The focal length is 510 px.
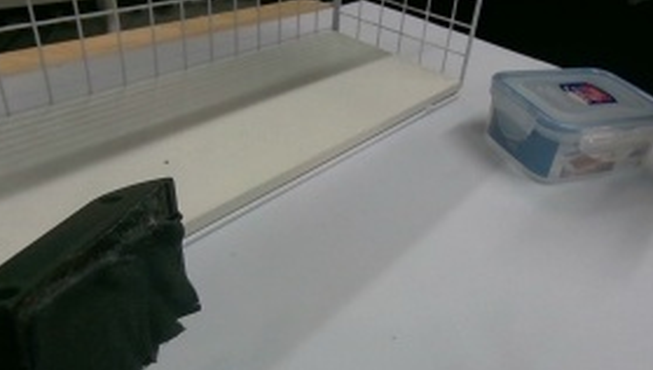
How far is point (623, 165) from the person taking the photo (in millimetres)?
368

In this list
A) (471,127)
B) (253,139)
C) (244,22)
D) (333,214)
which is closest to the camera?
(333,214)

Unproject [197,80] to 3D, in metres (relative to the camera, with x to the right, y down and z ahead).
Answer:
(-0.098, -0.081, 0.407)

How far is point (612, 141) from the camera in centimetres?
33.7

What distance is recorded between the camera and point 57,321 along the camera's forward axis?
0.209ft

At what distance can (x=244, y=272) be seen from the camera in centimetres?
26.1

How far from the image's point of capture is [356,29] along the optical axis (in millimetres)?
551

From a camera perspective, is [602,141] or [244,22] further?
[244,22]

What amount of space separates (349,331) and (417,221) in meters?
0.094

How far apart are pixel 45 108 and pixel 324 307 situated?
0.782 ft

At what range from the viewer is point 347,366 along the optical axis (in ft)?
0.718

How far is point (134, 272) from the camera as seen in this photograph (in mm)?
79

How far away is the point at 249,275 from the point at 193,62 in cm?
24.2

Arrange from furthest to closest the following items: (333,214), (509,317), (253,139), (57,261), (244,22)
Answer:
(244,22)
(253,139)
(333,214)
(509,317)
(57,261)

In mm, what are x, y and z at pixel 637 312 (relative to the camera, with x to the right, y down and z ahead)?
(165, 68, 252)

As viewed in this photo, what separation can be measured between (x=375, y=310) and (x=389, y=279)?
23 mm

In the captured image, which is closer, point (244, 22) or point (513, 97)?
point (513, 97)

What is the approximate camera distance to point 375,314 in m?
0.244

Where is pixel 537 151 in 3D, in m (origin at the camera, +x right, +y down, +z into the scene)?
(0.147, -0.024, 0.339)

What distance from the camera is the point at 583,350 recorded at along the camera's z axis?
231 mm

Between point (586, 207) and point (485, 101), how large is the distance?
6.20 inches

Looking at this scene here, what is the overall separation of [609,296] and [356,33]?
1.224ft

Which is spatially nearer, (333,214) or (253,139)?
(333,214)
